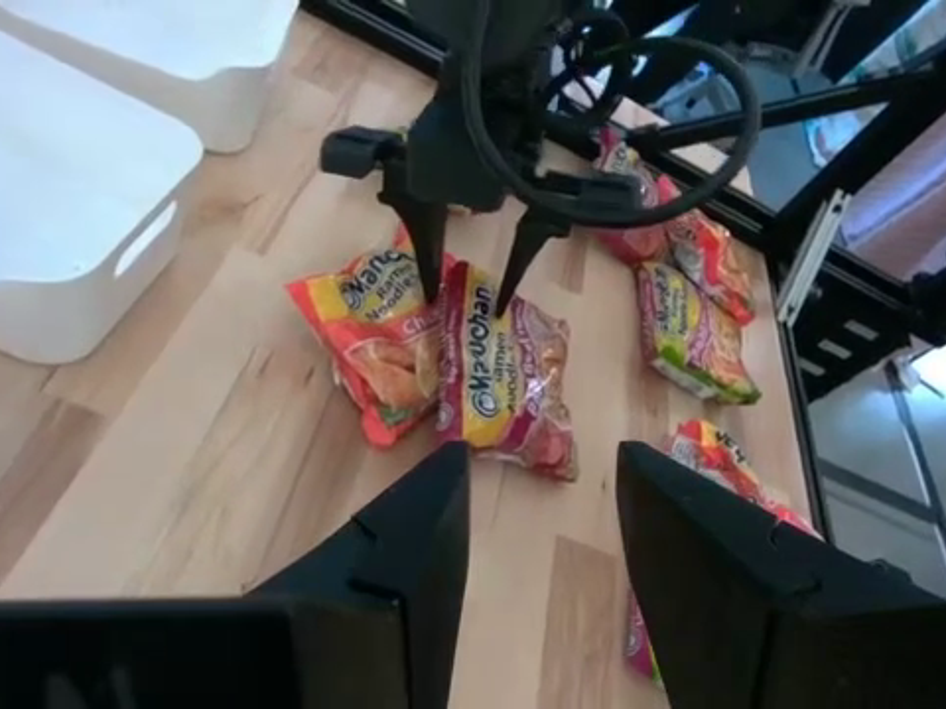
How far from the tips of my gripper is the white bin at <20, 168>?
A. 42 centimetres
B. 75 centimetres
A
